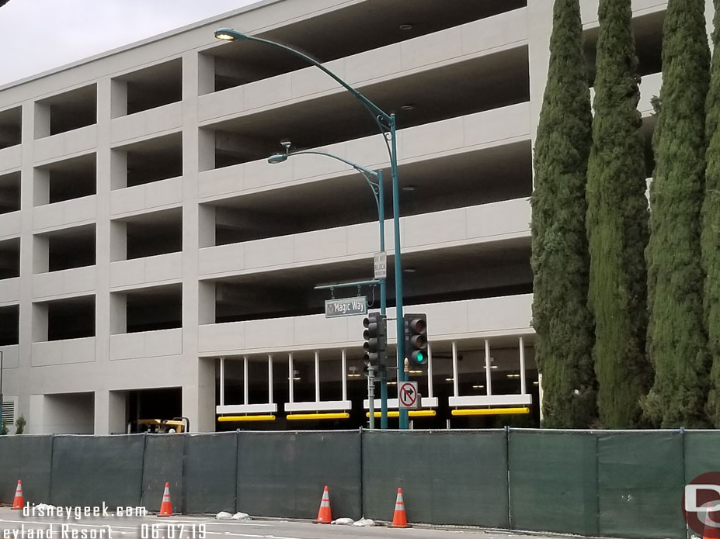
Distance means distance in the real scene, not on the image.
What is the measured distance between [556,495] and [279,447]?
6.47 metres

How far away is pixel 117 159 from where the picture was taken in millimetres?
43878

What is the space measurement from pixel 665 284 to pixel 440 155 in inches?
489

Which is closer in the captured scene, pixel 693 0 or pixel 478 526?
pixel 478 526

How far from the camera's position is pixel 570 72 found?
27649mm

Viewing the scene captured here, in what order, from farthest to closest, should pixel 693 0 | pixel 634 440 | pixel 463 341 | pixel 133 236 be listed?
pixel 133 236 → pixel 463 341 → pixel 693 0 → pixel 634 440

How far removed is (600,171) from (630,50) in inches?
124

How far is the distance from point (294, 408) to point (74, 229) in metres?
14.1

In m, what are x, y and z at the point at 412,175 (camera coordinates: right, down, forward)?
(1.80, -3.25, 37.35)

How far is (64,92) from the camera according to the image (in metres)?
45.8

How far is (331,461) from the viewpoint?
2180 cm

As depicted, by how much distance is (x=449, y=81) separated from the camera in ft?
120

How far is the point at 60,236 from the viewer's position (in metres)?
47.8

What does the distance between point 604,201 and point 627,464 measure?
9578mm

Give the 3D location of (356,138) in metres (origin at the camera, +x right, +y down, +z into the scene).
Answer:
(-0.12, -5.20, 42.73)

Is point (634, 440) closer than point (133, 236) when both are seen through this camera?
Yes

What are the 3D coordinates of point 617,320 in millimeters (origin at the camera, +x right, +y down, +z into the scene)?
(6081, 1209, 25493)

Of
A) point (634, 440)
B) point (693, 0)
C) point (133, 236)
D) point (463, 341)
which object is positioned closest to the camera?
point (634, 440)

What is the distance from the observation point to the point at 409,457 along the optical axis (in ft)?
68.2

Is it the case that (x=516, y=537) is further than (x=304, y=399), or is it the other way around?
(x=304, y=399)

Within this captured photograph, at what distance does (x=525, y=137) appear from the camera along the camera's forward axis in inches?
1310

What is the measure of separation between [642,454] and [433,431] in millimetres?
4142

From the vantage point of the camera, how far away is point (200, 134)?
4110 centimetres
